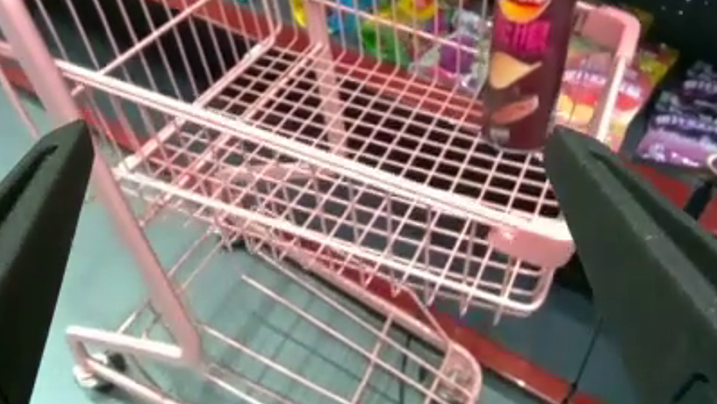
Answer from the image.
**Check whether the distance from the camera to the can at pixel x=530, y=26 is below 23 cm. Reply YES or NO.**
NO

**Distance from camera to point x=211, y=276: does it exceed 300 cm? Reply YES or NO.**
NO

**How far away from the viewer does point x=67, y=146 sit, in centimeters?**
It's 11.0 cm away.

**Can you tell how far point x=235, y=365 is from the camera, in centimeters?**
It's roughly 107.9 cm from the lens.

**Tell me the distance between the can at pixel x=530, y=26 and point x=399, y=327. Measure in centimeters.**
I get 72.1 cm.

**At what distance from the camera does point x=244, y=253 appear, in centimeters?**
That's 122.3 cm.

